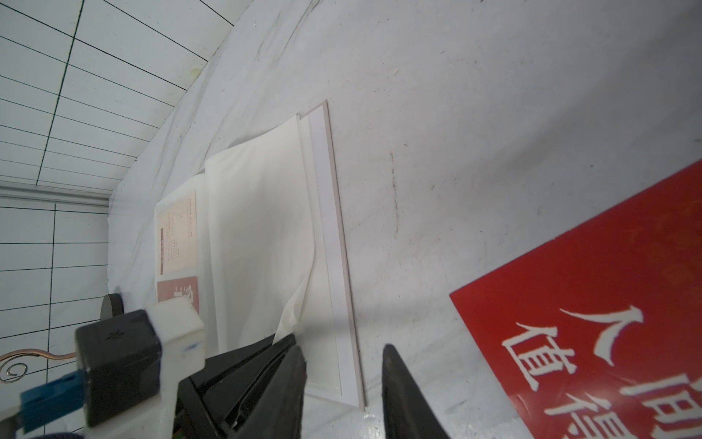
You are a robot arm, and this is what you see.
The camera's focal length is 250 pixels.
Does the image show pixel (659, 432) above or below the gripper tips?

below

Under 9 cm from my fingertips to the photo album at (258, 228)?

no

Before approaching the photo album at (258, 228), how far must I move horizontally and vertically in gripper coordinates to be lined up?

9.4 cm left, 4.3 cm down

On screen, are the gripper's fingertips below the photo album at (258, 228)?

yes

